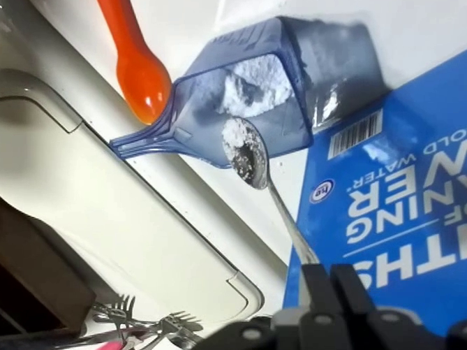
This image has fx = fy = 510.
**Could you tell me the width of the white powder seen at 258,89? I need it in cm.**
3.9 cm

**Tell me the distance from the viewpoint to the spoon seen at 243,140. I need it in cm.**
26.5 cm

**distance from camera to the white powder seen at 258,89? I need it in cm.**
28.5 cm

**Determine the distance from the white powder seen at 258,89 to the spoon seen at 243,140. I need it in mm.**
39 mm

